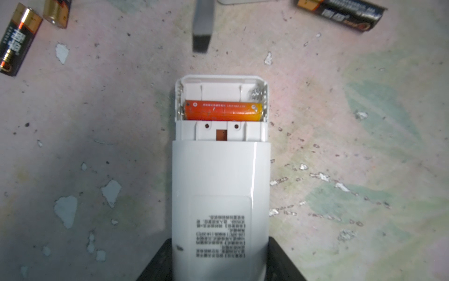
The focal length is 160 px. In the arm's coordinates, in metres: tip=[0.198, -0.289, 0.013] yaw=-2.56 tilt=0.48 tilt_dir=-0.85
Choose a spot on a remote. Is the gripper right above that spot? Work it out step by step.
Remote: pixel (220, 182)
Where the gripper would land: (216, 244)
Offset right in the image ≈ 0.003 m
Offset up in the image ≈ 0.037 m
Image right, in the arm's axes = (cos(yaw), sin(yaw)) = (cos(-2.56), sin(-2.56)) = (-0.836, -0.549)
Image up, in the arm's axes = (-sin(yaw), cos(yaw)) = (0.549, -0.836)
Move = offset right × image right + offset up × image up = 0.003 × (-0.836, -0.549) + 0.037 × (0.549, -0.836) = (0.018, -0.033) m
Goal = tip + move = (0.198, -0.289) + (0.018, -0.033) = (0.216, -0.322) m
Length of the move = √(0.018² + (-0.033)²) = 0.038 m
Lined up (within 0.02 m)? 0.038 ≥ 0.02, so no
